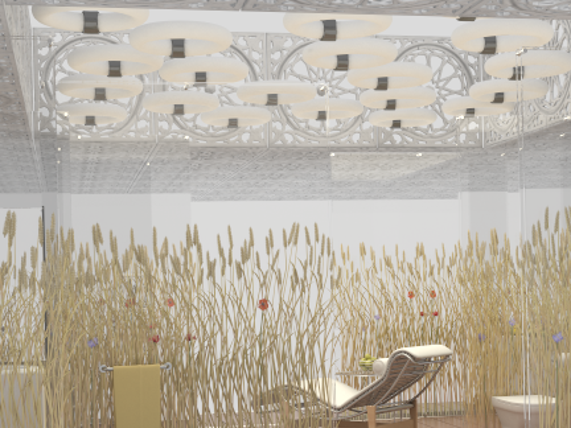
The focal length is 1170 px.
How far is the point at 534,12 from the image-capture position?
6480 millimetres

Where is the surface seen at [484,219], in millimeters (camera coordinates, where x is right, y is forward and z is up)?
(1532, 8995, -47)

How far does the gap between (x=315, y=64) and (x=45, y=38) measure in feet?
10.9

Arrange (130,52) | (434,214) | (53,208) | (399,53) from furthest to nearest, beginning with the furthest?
(399,53), (434,214), (130,52), (53,208)

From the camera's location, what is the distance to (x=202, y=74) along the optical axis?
9.70 meters

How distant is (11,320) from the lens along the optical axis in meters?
5.87

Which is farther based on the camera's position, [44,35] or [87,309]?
[44,35]

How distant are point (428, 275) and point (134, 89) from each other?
16.3 feet

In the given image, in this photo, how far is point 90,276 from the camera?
23.6 ft

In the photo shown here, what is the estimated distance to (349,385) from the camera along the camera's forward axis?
1127cm

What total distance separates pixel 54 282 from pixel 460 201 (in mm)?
4032

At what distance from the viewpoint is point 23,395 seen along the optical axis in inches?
231

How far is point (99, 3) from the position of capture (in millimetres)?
6104

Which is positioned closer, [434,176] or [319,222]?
[319,222]

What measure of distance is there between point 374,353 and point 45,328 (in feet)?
19.2

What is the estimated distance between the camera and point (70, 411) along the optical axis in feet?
23.3

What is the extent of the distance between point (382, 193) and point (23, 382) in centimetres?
612

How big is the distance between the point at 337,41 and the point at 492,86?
236cm

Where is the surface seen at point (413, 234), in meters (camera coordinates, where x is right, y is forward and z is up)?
(1.25, 11.49, -0.20)

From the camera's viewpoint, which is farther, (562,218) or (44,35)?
(44,35)

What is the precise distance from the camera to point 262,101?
7457 millimetres

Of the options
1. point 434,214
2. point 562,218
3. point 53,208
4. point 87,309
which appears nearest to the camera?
point 53,208

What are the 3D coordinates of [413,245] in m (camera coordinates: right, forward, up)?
(1.25, 11.47, -0.31)
